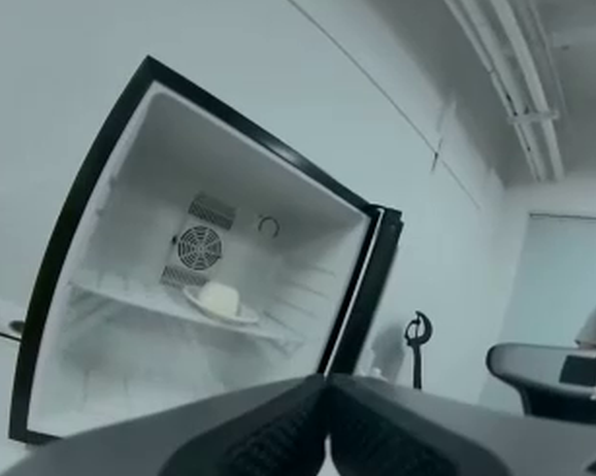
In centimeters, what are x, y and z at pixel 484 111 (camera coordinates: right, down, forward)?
(166.0, -114.8, 220.5)

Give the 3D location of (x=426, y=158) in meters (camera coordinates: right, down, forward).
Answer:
(0.793, -0.500, 1.684)

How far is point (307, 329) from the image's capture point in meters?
0.492

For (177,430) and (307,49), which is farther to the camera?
(307,49)

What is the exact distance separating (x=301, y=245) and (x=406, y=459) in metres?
0.529

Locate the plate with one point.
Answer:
(245,315)

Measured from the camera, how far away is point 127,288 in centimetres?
38.8

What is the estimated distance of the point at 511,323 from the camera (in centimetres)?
208.1

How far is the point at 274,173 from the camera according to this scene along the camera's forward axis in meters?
0.421

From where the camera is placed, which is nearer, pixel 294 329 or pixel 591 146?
pixel 294 329

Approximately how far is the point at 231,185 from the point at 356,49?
1214 mm

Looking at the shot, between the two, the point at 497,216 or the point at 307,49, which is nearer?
the point at 307,49

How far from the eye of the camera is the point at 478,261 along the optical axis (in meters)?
2.195

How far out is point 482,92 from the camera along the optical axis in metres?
2.181

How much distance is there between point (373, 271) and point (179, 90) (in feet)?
1.220

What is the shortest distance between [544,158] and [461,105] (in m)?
0.995

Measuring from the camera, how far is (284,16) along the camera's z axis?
1.066m

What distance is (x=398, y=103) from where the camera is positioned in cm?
151.1
